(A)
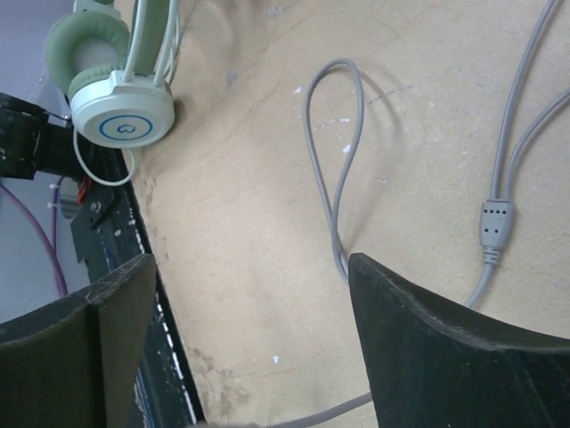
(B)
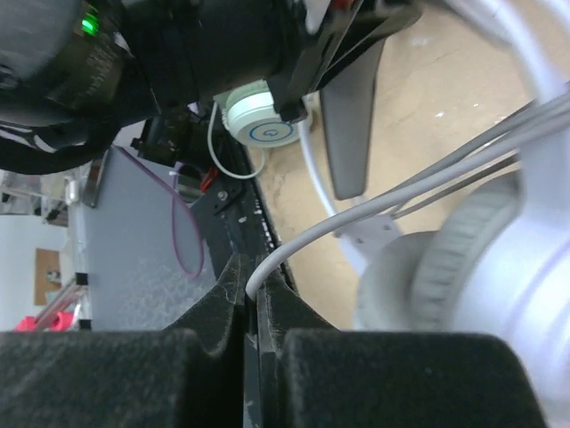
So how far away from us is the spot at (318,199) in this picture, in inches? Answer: 18.0 in from the camera.
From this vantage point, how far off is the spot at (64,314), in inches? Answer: Around 34.6 in.
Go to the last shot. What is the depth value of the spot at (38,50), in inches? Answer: 2.8 in.
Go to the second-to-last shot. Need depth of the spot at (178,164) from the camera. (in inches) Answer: Close to 15.7 in.
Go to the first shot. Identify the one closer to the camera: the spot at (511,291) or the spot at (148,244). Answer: Pretty sure it's the spot at (511,291).
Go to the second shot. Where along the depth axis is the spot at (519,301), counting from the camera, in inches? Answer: Looks like 6.0 in.
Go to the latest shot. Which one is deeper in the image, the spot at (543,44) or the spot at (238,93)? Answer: It would be the spot at (238,93).
